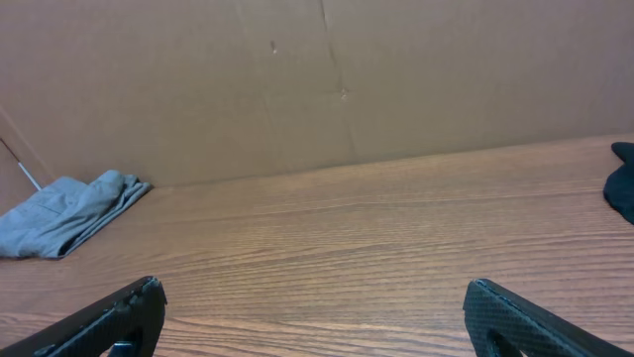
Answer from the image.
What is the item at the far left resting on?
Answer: It is resting on a brown wood-grain surface.
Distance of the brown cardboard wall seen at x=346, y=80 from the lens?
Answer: Close to 22.9 in.
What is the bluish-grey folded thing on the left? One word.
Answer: Cloth
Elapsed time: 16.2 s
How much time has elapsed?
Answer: 16.2 seconds have elapsed.
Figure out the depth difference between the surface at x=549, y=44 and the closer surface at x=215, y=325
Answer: 5.7 in more distance.
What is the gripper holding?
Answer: The gripper isn't holding anything.
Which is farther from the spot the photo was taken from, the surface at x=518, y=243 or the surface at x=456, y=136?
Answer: The surface at x=456, y=136 is further away.
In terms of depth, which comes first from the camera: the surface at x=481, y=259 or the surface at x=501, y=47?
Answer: Should be the surface at x=481, y=259.
